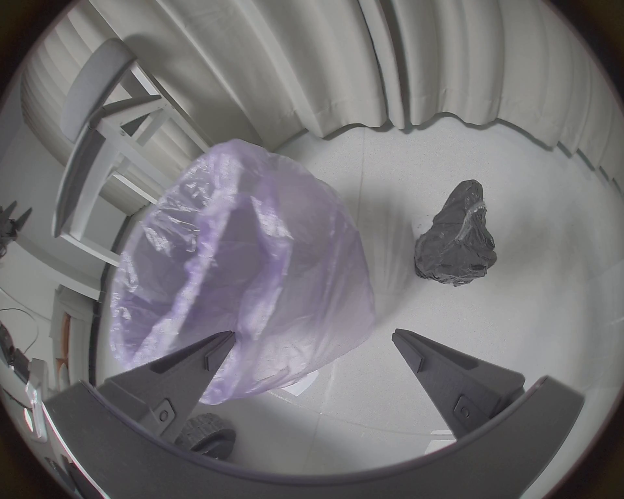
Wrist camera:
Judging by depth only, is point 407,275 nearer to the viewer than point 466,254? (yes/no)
no
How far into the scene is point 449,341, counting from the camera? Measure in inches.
7.0 in
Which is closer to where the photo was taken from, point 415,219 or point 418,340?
point 418,340
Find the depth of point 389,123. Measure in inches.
16.8 in
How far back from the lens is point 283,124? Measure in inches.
19.8 in
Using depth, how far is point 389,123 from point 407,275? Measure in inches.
19.2 in
